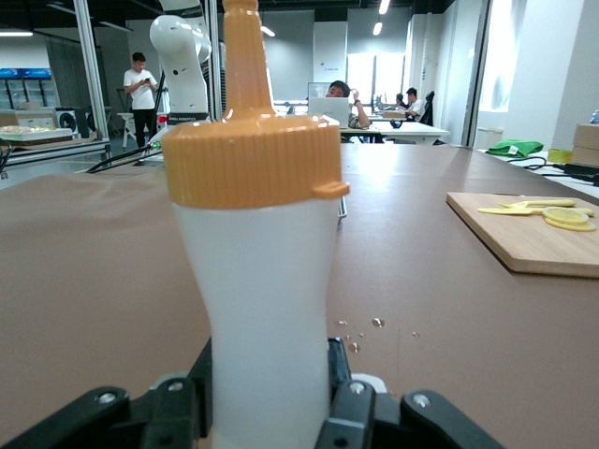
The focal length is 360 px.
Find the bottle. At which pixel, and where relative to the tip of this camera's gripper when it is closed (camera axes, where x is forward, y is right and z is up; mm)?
(263, 298), offset (-57, 0, 38)

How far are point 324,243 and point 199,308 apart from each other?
244mm

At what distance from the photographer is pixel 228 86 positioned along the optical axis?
0.338 feet

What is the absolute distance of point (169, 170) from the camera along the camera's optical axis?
10.2cm

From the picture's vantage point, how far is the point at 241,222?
0.322 ft

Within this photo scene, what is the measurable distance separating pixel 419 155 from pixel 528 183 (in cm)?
48.7

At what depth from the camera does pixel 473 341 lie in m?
0.28

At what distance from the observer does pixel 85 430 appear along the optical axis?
9.5 cm

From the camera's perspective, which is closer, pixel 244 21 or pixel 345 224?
pixel 244 21

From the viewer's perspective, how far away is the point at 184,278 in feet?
1.24

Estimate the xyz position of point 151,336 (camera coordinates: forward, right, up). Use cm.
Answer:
(28.4, -11.9, -8.7)

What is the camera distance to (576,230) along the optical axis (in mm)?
485

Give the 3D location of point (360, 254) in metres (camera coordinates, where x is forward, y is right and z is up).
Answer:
(0.443, 0.072, -0.035)

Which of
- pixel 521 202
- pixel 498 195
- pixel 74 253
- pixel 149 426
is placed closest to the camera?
pixel 149 426

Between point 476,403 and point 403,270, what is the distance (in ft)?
0.62

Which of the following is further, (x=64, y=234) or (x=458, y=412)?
(x=64, y=234)

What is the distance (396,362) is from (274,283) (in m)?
0.19

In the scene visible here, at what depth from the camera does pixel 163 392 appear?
4.46 inches
